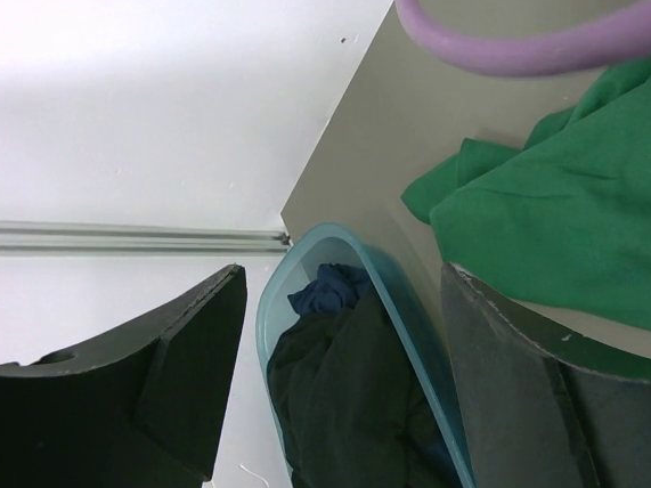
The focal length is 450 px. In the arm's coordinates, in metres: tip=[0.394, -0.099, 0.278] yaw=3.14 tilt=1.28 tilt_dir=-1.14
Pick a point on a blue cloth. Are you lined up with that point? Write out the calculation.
Blue cloth: at (339, 287)
Where the gripper would land if it went straight down: (637, 285)
Offset right in the image ≈ -0.300 m
Offset up in the image ≈ 0.007 m
Image right, in the arm's axes = (cos(yaw), sin(yaw)) = (cos(3.14), sin(3.14)) = (-1.000, 0.002)
Image up, in the arm's axes = (-sin(yaw), cos(yaw)) = (-0.002, -1.000)
Move = offset right · image right + offset up · image up = -0.300 · (-1.000, 0.002) + 0.007 · (-0.002, -1.000) = (0.300, -0.008) m
New position = tip + move = (0.394, -0.099) + (0.300, -0.008) = (0.694, -0.107) m
Length of the move = √(0.300² + (-0.008)²) = 0.300 m
Lined up (within 0.02 m)? 0.300 ≥ 0.02, so no
